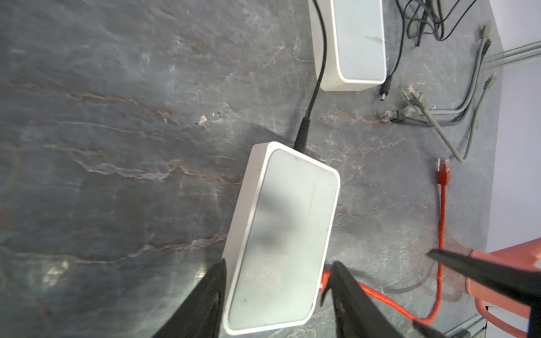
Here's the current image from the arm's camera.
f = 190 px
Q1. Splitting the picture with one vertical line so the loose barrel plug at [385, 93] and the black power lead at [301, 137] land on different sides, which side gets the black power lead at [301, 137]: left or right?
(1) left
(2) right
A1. (1) left

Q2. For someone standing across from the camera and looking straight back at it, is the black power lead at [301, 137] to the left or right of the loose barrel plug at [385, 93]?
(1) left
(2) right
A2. (2) right

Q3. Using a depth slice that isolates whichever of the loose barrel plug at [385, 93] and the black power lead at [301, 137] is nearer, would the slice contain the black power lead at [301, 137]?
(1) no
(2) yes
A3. (2) yes

